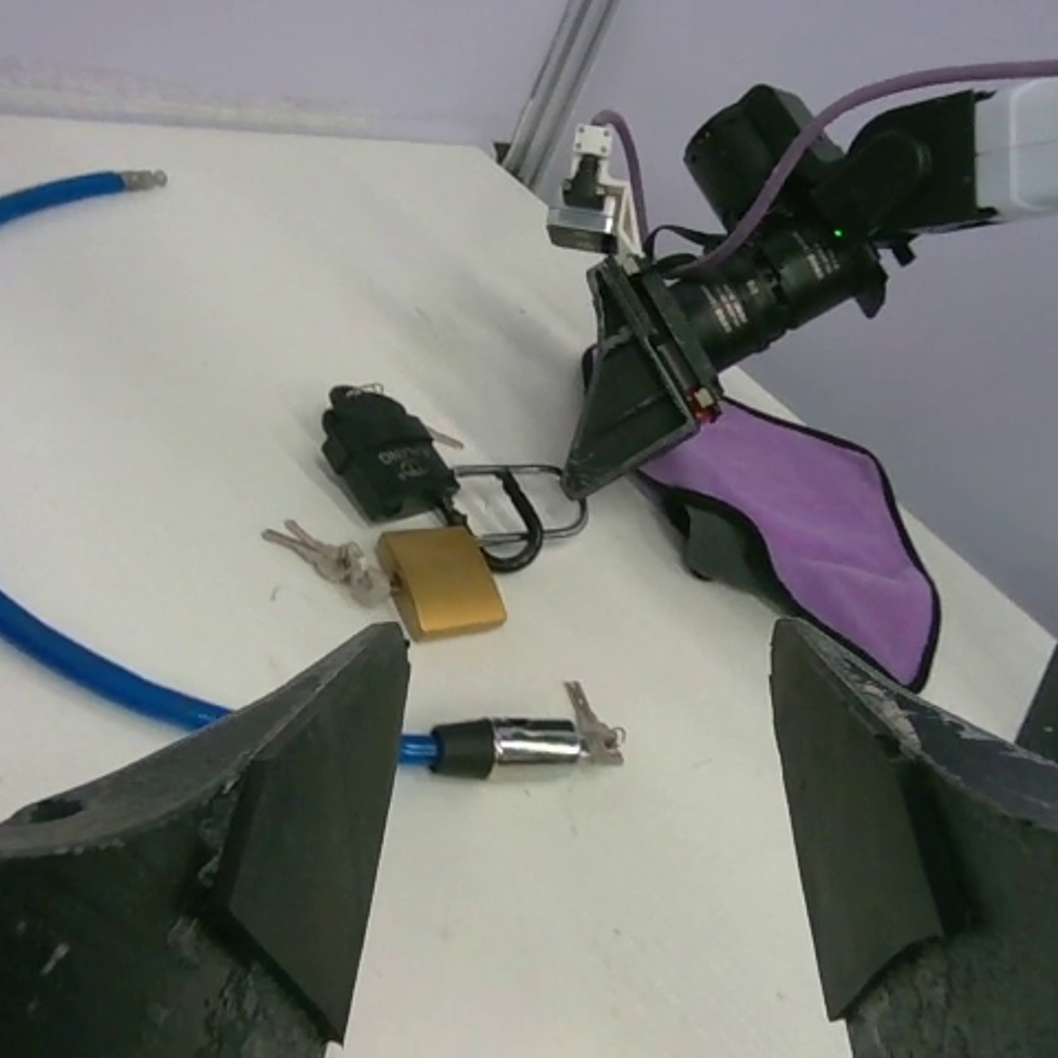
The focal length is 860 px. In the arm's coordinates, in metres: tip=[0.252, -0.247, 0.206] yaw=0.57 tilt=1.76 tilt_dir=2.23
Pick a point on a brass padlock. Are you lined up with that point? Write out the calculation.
Brass padlock: pixel (446, 589)
Spot straight below the gripper: (318, 1048)
Offset right in the image: about 0.008 m
Offset up in the image: about 0.187 m
Image right, in the arm's axes = (cos(yaw), sin(yaw)) = (cos(0.57), sin(0.57)) = (0.842, 0.540)
Image up, in the arm's axes = (-sin(yaw), cos(yaw)) = (-0.540, 0.842)
Move = offset right * image right + offset up * image up = 0.008 * (0.842, 0.540) + 0.187 * (-0.540, 0.842) = (-0.094, 0.162) m
New position = tip + move = (0.252, -0.247) + (-0.094, 0.162) = (0.158, -0.085) m
Length of the move = sqrt((-0.094)^2 + 0.162^2) = 0.187 m
Lined up (within 0.02 m)? 0.187 >= 0.02, so no
